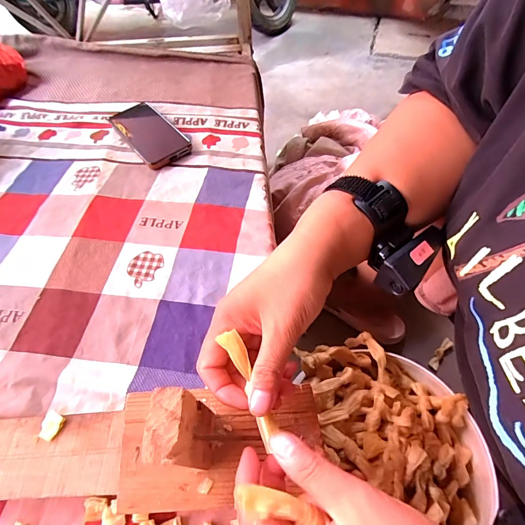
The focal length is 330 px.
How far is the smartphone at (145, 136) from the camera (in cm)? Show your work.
Edge pixels: (127, 109), (176, 160)
Real size across the view ≈ 12.0 cm
Size in the image = sqrt((176 - 127)^2 + (160 - 109)^2) = 71 px
Depth = focal length * real size / size in the image = 330 * 12.0 / 71 = 55.8 cm
